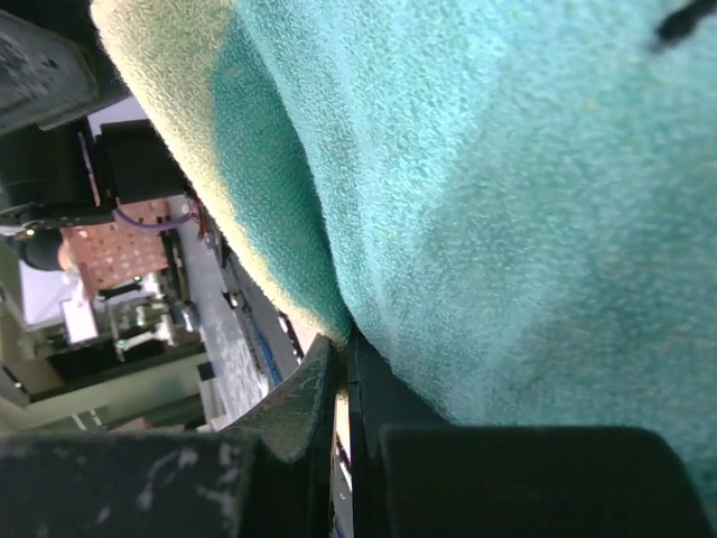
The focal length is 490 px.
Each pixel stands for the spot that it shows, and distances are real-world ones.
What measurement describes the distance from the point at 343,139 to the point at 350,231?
0.072 feet

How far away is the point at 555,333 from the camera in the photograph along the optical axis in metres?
0.078

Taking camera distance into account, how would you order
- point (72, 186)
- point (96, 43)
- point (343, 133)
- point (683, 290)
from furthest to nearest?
point (72, 186) → point (96, 43) → point (343, 133) → point (683, 290)

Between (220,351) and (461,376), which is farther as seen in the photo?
(220,351)

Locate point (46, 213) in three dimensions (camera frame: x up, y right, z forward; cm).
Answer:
(3.7, -21.0, 32.4)

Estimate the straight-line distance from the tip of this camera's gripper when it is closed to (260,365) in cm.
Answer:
21.3

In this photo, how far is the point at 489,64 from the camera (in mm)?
73

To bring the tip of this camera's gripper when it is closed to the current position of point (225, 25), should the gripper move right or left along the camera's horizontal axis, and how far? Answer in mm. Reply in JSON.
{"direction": "left", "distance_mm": 28}

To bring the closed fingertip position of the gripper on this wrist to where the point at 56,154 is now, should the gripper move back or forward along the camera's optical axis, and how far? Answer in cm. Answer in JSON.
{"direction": "forward", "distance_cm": 17.5}

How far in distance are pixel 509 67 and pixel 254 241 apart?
0.256 ft

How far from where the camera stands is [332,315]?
5.28 inches

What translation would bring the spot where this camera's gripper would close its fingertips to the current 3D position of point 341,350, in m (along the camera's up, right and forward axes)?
(0.000, -0.002, -0.022)

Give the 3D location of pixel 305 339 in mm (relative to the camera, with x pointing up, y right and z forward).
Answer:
(-35, -26, 241)

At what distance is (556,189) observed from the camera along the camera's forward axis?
7.0 centimetres

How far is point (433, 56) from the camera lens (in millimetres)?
81

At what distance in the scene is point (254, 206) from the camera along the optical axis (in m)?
0.125

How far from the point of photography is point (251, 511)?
34 millimetres

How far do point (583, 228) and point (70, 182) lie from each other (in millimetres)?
351

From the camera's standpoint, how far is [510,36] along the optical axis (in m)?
0.069

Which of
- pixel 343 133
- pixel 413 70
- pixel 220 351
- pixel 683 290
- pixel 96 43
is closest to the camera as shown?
pixel 683 290

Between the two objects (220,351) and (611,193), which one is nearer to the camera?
(611,193)

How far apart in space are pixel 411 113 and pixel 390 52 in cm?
1.2

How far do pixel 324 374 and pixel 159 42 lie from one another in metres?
0.084

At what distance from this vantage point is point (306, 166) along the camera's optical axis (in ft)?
0.415

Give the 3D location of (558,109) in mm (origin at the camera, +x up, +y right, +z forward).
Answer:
(22, 28, 67)

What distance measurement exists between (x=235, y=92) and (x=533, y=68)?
7.5cm

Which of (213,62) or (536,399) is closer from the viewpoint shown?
(536,399)
